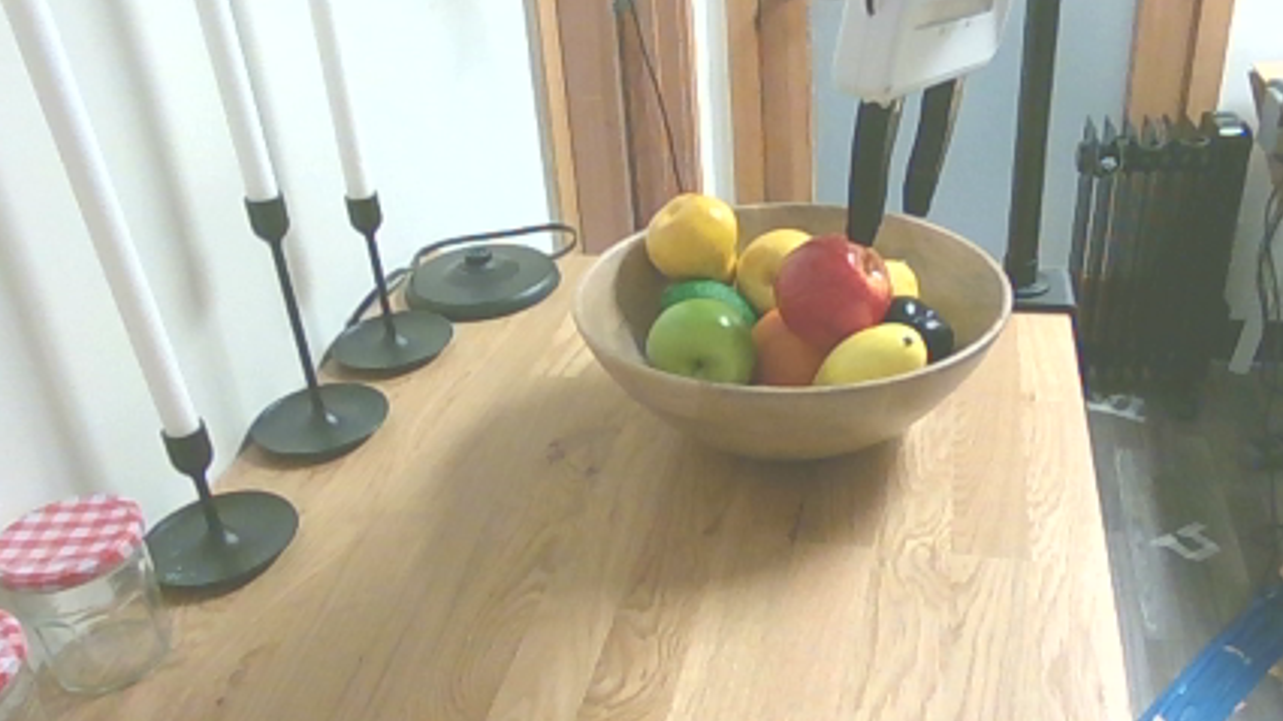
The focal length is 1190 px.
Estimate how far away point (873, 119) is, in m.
0.72
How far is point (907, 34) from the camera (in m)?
0.67
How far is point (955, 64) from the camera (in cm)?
75.4
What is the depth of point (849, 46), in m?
0.67
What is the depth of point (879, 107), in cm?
70.9
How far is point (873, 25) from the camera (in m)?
0.66
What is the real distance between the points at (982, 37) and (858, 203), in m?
0.14
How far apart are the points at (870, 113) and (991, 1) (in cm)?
14.1
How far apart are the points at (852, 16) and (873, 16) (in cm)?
1.3
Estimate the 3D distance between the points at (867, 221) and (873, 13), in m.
0.14
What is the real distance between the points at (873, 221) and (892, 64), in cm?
11.5
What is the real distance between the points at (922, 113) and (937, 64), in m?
0.08
